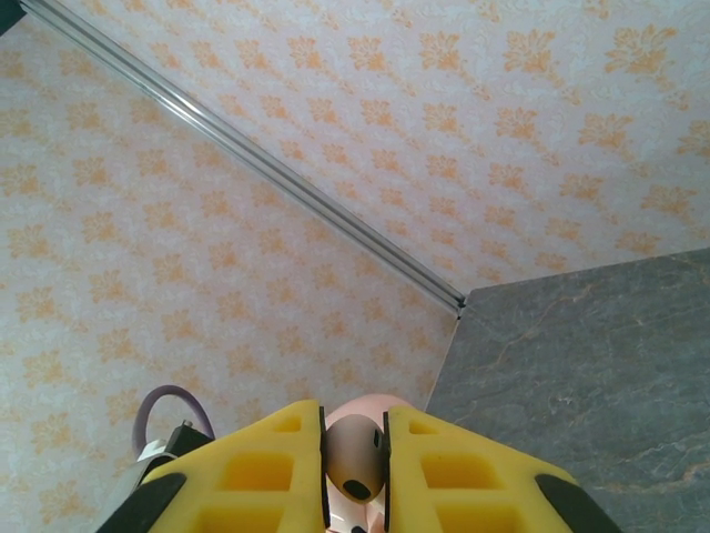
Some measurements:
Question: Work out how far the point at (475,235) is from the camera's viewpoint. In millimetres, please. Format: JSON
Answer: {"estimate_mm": 752}

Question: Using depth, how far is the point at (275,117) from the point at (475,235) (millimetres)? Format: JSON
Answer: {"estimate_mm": 393}

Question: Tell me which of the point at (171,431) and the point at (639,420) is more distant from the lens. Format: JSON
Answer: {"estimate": "point at (171,431)"}

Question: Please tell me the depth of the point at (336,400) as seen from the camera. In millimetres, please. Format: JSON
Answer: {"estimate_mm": 826}

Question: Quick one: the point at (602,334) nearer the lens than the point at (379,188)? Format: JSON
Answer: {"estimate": true}

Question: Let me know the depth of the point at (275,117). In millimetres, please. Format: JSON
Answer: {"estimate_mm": 717}

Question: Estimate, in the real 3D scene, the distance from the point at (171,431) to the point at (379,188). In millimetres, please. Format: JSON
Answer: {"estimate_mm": 527}

